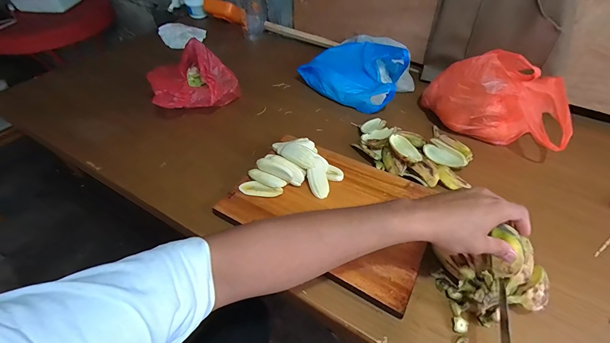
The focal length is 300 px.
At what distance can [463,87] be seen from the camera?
0.645m

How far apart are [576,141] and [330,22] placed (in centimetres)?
77.5

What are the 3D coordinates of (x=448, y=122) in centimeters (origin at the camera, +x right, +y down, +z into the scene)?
(34.6, -11.8, 73.1)

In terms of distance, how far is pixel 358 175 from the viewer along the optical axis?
617 millimetres

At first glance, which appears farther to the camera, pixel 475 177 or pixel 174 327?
pixel 475 177

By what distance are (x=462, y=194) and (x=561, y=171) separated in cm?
47.4

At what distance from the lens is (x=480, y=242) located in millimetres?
349

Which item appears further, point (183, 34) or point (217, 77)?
point (183, 34)

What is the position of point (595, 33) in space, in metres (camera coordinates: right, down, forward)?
(0.659, -0.312, 0.691)

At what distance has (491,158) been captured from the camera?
2.261 ft

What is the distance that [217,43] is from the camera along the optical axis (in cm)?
121.3

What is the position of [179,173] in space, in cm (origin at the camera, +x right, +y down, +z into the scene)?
(-29.0, 0.4, 70.2)

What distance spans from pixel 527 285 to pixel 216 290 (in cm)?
42.8

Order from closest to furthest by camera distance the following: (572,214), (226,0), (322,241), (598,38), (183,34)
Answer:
(322,241)
(572,214)
(598,38)
(183,34)
(226,0)

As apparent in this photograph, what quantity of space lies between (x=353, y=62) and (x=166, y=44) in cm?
70.6

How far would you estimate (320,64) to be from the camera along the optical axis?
0.877 metres

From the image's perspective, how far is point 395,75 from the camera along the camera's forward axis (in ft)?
2.838

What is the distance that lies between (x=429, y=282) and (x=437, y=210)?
0.633 feet

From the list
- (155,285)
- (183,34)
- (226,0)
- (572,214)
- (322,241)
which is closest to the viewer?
(155,285)

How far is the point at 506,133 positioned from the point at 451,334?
0.491 meters

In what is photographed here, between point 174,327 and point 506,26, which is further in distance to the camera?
point 506,26

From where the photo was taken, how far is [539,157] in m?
0.697

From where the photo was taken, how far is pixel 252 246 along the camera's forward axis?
31.9 cm
